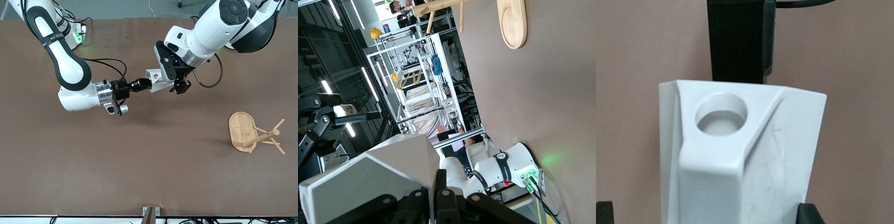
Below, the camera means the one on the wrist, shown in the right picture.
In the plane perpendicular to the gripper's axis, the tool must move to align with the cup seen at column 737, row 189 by 1.6 centimetres right and 3.3 centimetres up.
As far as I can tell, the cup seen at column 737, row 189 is 12.0 centimetres from the camera.
